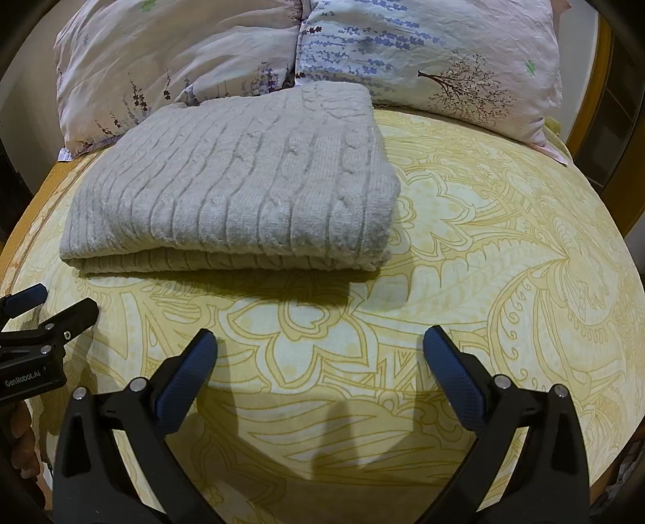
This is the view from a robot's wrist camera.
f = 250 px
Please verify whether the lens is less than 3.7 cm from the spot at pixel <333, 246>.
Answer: nope
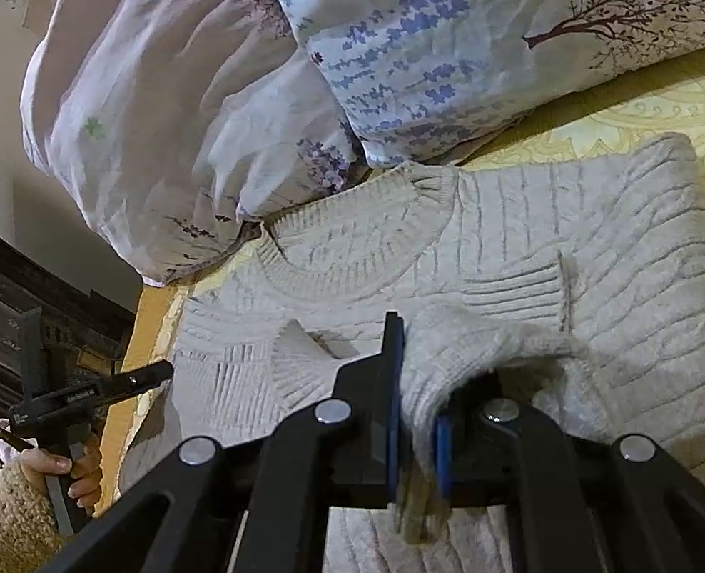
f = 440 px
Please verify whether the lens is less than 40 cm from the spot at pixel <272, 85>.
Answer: yep
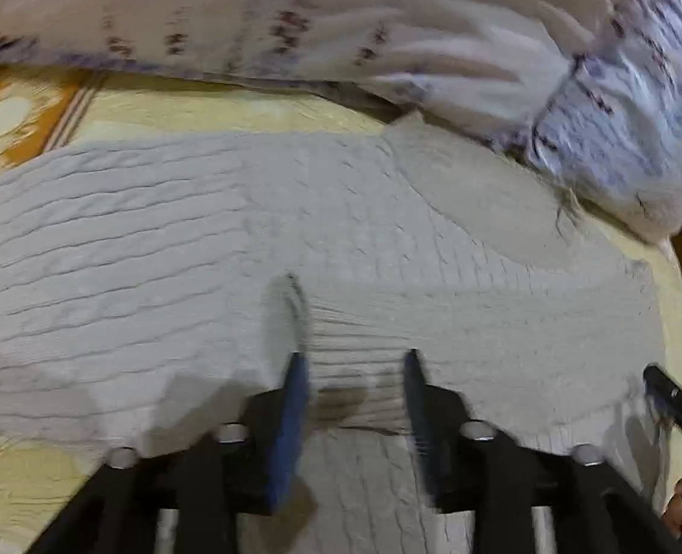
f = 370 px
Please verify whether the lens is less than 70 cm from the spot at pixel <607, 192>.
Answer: yep
